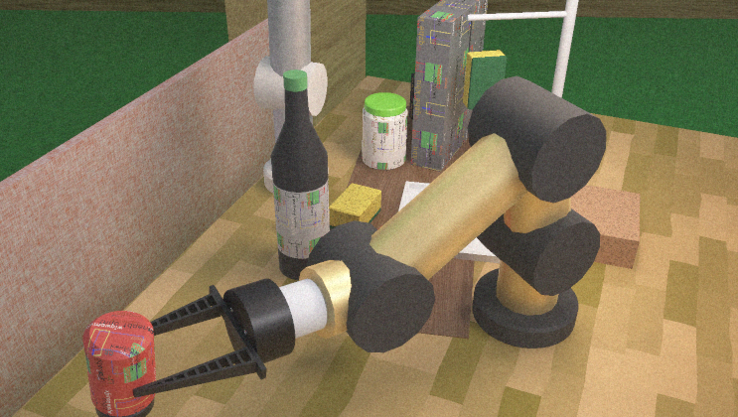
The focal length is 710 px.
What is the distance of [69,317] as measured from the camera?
122.5cm

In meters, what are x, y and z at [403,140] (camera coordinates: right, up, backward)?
(0.063, 0.122, -1.281)

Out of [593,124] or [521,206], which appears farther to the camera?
[521,206]

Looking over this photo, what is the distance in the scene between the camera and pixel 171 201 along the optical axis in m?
1.438

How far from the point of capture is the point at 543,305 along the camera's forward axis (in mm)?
916

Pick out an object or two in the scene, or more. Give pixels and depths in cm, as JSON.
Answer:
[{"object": "jar", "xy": [384, 131], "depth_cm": 125.0}, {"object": "bottle", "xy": [299, 180], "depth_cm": 93.9}, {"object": "sponge", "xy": [355, 206], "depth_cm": 112.5}, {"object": "box", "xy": [444, 75], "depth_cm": 119.9}]

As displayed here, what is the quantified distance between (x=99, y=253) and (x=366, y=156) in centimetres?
50.3

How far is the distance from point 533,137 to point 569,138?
1.55 inches

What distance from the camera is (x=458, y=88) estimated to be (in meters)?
1.270

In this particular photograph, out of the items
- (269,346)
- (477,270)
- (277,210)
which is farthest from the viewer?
(477,270)

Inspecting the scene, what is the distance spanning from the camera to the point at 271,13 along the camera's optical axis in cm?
108.3

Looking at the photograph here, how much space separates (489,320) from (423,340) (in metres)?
0.089

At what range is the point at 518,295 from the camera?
0.911m

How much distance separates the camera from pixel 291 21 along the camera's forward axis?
1.080 metres

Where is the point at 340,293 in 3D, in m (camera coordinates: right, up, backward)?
(-0.030, -0.090, -0.756)

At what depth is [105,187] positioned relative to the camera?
1.244 m

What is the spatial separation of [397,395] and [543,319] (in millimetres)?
218

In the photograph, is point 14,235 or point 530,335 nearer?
point 530,335
